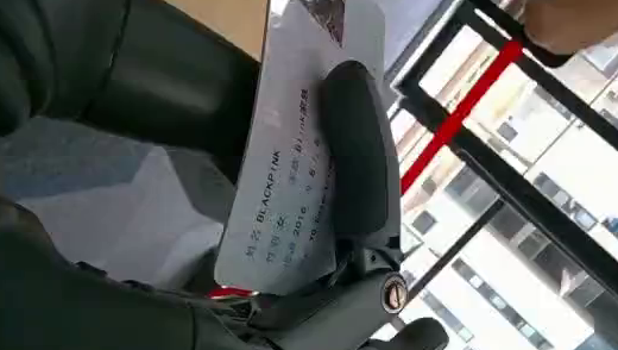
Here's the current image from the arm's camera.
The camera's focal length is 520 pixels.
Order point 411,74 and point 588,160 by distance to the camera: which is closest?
point 588,160
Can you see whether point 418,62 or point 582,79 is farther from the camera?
point 418,62
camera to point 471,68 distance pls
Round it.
roughly 3.5 m
